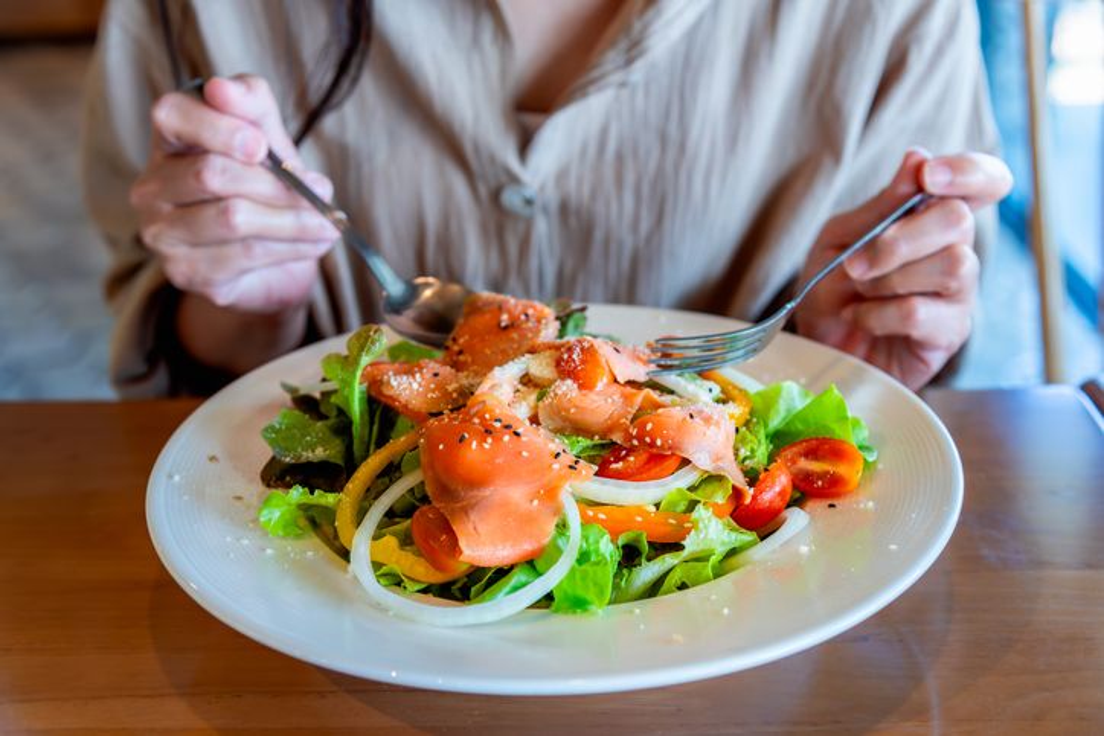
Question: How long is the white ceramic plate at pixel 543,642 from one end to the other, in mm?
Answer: 259 millimetres

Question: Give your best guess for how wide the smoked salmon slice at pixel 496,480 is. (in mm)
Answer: 55 millimetres

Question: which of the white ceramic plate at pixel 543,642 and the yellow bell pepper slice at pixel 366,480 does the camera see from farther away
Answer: the yellow bell pepper slice

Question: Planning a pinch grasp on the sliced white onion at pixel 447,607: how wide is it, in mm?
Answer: 69 millimetres

